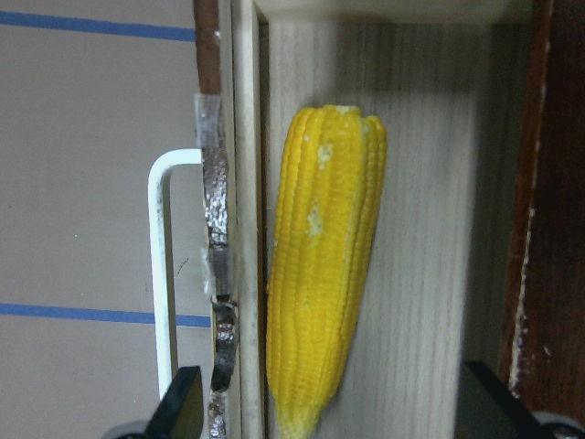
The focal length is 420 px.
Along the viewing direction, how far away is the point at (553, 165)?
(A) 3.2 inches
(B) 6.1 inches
B
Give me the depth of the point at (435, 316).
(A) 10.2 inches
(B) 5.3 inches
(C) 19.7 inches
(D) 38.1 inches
A
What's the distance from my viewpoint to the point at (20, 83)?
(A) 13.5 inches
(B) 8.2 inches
A
